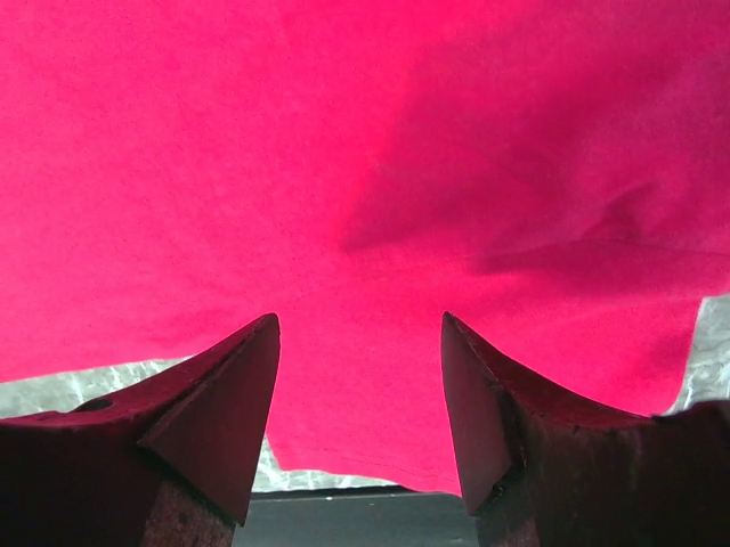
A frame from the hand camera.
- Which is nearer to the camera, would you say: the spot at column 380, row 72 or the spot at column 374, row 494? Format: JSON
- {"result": "spot at column 380, row 72"}
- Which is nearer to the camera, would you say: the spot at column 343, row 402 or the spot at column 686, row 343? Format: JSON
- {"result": "spot at column 686, row 343"}
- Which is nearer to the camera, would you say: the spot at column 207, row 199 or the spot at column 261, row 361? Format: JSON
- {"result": "spot at column 261, row 361"}
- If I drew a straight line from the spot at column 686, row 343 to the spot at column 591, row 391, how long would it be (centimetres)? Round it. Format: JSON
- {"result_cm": 4}
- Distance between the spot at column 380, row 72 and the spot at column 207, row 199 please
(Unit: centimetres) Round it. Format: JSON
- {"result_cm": 8}
